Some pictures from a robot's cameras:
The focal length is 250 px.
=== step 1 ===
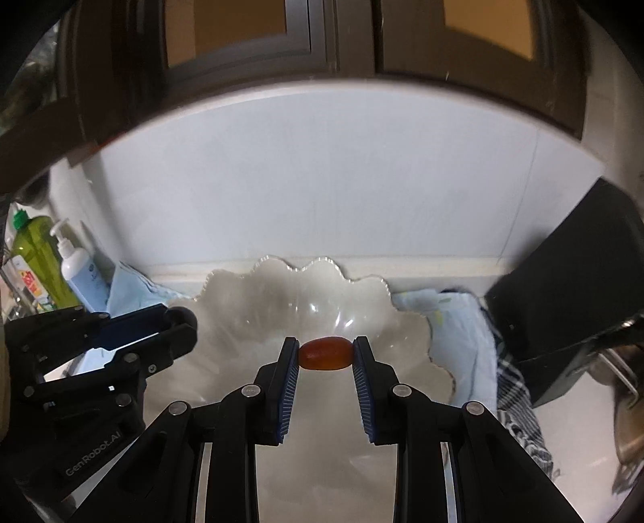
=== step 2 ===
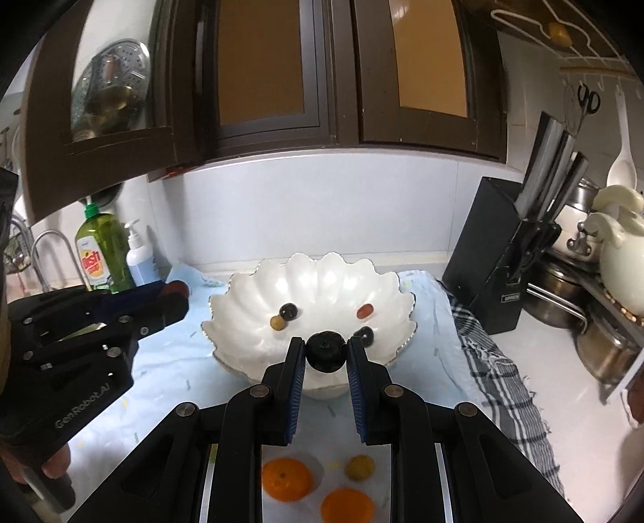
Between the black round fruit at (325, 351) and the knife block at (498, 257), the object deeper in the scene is the knife block.
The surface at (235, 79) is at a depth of 398 millimeters.
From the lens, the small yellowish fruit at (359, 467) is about 173 millimeters away.
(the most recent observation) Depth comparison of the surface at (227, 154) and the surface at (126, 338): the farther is the surface at (227, 154).
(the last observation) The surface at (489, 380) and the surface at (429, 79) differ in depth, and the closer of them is the surface at (489, 380).
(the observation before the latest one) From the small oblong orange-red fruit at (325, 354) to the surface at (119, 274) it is 354 millimeters.
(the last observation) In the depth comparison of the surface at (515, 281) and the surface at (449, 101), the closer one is the surface at (515, 281).
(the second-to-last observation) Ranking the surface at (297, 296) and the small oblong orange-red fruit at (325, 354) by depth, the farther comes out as the surface at (297, 296).
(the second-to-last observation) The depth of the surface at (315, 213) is 246 millimeters.
